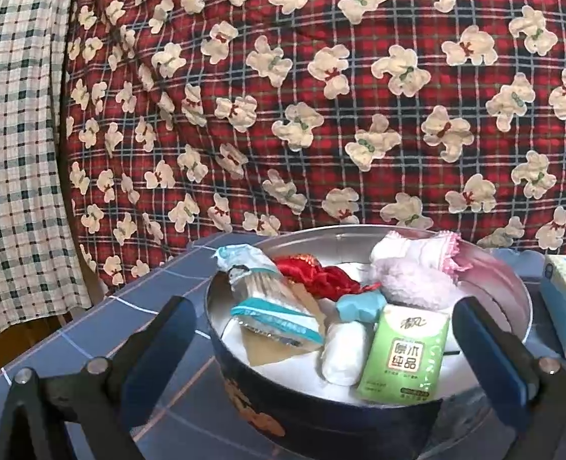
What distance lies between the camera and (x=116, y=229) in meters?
0.686

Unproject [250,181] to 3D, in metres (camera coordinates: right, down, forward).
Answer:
(-0.054, -0.080, 0.510)

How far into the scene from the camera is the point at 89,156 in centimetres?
64.9

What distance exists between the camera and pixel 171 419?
18.5 cm

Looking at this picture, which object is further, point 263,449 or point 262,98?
point 262,98

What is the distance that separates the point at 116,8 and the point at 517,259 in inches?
35.19

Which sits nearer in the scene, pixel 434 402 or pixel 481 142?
pixel 434 402

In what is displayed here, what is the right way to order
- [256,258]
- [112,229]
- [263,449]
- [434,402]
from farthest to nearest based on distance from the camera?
[112,229] → [256,258] → [263,449] → [434,402]

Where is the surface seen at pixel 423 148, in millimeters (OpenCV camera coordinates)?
(185, -108, 371)

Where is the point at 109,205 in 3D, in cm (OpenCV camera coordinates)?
(-43.0, -5.3, 67.4)

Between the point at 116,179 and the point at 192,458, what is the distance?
65.0 cm

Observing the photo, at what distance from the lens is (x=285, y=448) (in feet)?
0.533

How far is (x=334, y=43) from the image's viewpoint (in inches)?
14.30

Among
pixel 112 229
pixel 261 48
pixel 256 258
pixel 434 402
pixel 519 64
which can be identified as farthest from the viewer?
pixel 112 229

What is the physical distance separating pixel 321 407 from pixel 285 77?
408 mm

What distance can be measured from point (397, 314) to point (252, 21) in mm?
441

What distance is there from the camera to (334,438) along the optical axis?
0.136 meters

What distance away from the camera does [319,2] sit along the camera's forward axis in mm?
345

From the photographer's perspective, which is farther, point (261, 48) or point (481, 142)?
point (261, 48)

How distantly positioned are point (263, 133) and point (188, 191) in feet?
0.752

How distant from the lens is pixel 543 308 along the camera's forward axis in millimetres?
242

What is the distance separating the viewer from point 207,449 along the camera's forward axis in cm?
16.2

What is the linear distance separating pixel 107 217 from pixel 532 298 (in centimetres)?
84.1
